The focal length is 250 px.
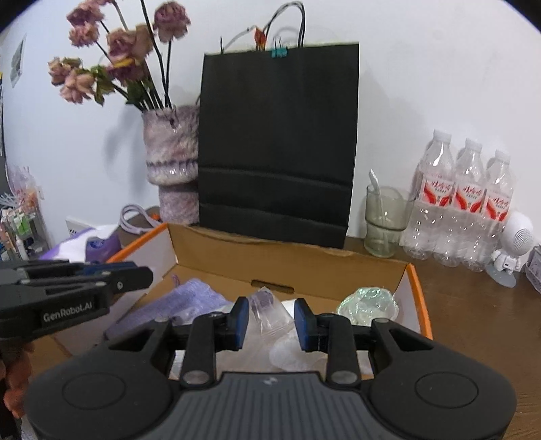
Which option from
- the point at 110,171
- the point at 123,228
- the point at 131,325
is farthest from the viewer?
the point at 110,171

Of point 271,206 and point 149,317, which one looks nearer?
point 149,317

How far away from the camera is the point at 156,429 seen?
3.6 centimetres

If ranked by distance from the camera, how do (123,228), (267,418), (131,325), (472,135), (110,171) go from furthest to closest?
(110,171) > (123,228) > (472,135) > (131,325) > (267,418)

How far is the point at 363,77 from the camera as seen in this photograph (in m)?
0.34

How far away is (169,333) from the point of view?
85 mm

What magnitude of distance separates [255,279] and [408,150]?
0.34 m

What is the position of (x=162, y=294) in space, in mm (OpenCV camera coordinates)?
(-148, 68, 314)

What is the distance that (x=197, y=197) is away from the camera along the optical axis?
0.49 metres

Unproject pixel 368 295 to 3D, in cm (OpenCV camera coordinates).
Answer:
(9.6, 5.1, 23.3)

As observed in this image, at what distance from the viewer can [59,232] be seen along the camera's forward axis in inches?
42.44

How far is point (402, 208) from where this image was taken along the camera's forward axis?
0.38 metres

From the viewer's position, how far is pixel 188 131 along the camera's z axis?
0.41 m

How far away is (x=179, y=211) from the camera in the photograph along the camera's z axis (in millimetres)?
481

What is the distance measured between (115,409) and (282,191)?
0.36 meters

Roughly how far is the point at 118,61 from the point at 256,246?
361 mm

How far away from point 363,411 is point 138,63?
46.1 centimetres

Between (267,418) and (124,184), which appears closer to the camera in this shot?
(267,418)

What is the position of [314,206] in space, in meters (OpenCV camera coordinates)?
(0.063, -0.056, 0.363)

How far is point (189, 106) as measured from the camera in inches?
15.30

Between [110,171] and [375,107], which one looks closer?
[375,107]

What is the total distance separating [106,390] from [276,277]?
0.28m

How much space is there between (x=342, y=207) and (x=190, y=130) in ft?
0.98
